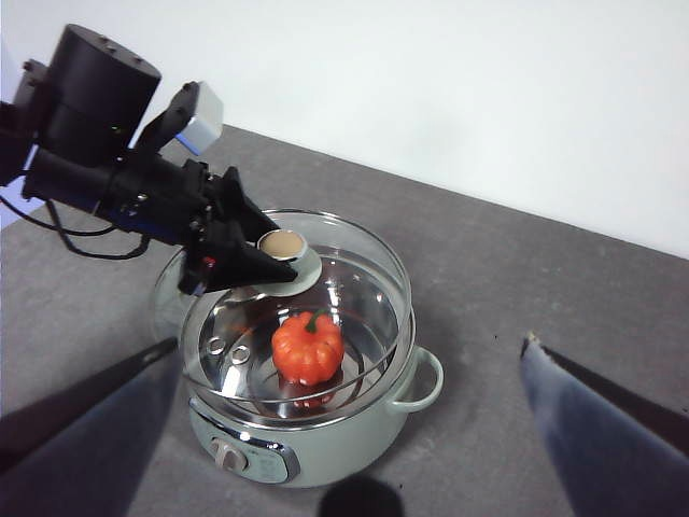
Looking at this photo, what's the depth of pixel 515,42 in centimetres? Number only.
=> 69.1
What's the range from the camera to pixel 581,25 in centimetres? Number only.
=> 63.7
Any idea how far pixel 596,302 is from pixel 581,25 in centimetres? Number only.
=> 37.4
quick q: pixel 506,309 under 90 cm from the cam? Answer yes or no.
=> yes
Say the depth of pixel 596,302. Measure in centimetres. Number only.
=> 69.1
